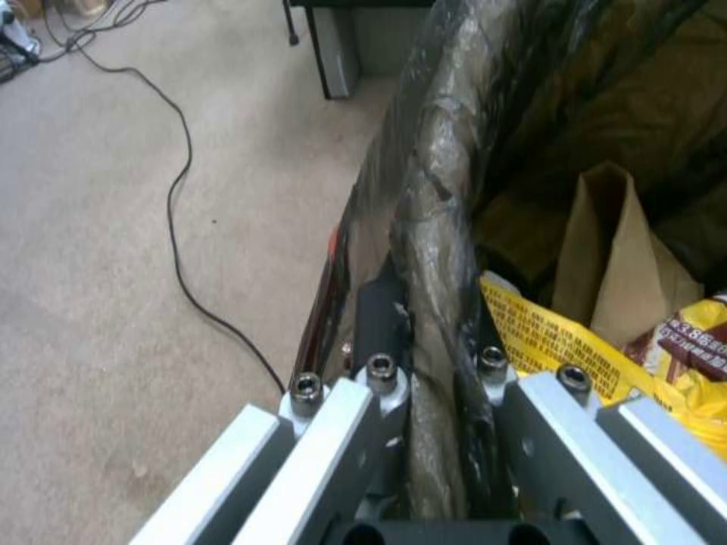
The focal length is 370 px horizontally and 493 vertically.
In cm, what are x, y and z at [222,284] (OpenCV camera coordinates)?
(-27.4, 1.0, 71.0)

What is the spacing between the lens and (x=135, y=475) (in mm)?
547

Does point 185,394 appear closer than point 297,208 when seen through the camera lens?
Yes

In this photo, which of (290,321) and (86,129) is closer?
(290,321)

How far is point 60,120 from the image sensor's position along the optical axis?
4.029 ft

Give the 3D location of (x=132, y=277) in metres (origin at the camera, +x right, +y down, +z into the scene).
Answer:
(-0.484, 0.000, 0.768)

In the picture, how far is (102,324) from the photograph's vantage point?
715 millimetres

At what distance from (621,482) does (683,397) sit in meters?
0.19

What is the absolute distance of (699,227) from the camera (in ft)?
0.78

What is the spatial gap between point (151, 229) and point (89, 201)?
0.26 m

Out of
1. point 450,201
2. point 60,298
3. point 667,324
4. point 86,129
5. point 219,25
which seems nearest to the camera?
point 450,201

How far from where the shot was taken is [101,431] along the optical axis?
595mm

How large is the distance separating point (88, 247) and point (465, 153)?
0.99 meters

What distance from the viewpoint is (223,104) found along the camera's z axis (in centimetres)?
106.7

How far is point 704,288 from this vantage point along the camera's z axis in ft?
0.80

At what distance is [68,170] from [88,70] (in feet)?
1.85

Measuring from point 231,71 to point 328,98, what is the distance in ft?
1.34

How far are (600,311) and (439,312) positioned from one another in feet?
0.62

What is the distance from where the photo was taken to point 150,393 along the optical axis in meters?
0.61

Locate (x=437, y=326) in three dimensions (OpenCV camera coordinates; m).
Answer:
(0.019, 0.010, 0.102)

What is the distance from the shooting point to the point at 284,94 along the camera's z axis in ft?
3.38

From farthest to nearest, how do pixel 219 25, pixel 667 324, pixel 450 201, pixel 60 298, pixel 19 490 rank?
pixel 219 25
pixel 60 298
pixel 19 490
pixel 667 324
pixel 450 201

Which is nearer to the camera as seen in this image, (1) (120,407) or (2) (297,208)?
(1) (120,407)
